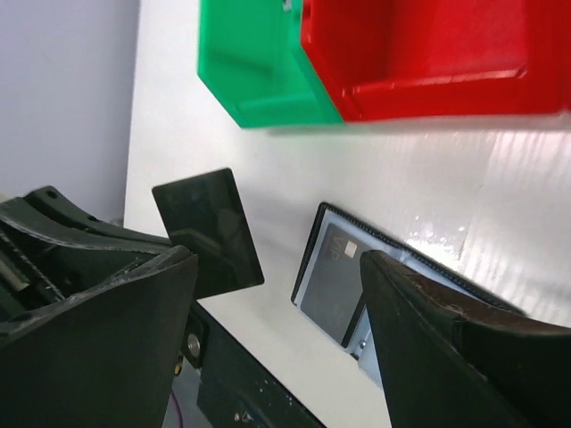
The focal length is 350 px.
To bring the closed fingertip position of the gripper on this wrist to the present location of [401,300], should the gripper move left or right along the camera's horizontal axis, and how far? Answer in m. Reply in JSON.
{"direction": "right", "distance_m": 0.036}

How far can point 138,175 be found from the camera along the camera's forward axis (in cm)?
59.6

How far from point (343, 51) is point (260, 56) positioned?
125mm

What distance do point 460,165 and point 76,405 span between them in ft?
0.725

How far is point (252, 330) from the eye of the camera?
1.231 ft

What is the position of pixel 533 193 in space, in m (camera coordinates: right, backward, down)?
(0.136, -0.189, -0.009)

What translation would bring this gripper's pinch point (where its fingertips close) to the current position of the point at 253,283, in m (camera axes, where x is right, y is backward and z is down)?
(-0.018, -0.094, 0.031)

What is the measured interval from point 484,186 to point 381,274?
12.7 cm

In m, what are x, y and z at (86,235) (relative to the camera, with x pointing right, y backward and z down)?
(-0.127, -0.224, 0.016)

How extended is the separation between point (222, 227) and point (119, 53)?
55.3cm

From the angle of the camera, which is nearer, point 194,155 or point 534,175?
point 534,175

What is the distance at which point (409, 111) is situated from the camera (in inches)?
8.07

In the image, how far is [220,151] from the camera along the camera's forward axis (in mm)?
409

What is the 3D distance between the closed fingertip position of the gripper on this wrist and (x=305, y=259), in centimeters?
15.9

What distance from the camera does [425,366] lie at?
84 mm

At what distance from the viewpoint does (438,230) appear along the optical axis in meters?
0.227

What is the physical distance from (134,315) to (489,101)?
0.595 ft

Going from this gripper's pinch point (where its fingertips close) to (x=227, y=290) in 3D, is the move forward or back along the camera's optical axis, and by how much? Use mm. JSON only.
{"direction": "forward", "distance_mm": 95}

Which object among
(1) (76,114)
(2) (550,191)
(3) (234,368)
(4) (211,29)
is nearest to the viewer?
(2) (550,191)

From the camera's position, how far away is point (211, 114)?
0.422 meters

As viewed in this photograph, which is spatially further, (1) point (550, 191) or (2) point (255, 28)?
(2) point (255, 28)

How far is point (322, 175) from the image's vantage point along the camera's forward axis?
0.975 feet

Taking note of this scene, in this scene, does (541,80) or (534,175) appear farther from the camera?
(534,175)

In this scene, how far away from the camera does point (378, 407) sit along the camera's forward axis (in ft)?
0.865

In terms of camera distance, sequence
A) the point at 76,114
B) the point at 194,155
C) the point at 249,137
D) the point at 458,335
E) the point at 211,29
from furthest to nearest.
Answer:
the point at 76,114
the point at 194,155
the point at 249,137
the point at 211,29
the point at 458,335

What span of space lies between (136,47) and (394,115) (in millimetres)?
539

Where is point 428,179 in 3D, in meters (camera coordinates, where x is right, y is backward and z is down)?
(0.096, -0.231, -0.021)
